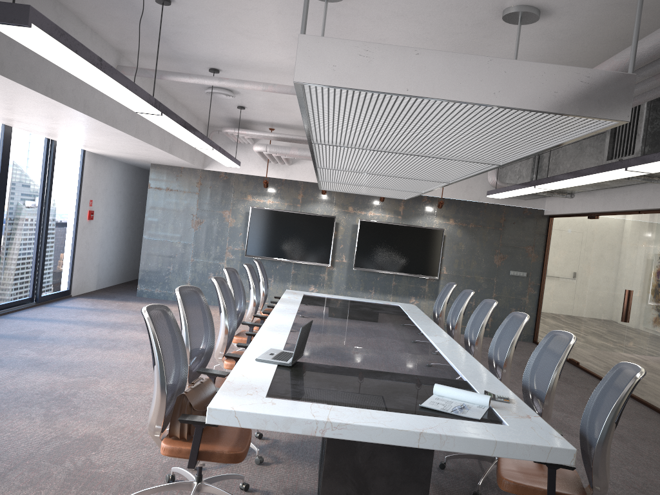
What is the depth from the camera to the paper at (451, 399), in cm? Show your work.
Edges: (431, 395), (488, 408)
Physical span across the line of sight ≈ 35.1 cm
Apparent span = √((488 − 431)² + (408 − 395)²) = 58 px
Focal length ≈ 570 px
Distance = focal length × physical span / apparent span = 570 × 35.1 / 58 = 344.9 cm
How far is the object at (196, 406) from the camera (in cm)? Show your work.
Edges: (205, 375), (175, 437)
Physical span across the line of sight ≈ 40.0 cm
Apparent span = √((205 − 175)² + (437 − 375)²) = 69 px
Distance = focal length × physical span / apparent span = 570 × 40.0 / 69 = 330.4 cm
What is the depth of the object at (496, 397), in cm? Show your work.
Edges: (483, 393), (509, 401)
Physical span across the line of sight ≈ 17.8 cm
Apparent span = √((509 − 483)² + (401 − 393)²) = 27 px
Distance = focal length × physical span / apparent span = 570 × 17.8 / 27 = 375.8 cm
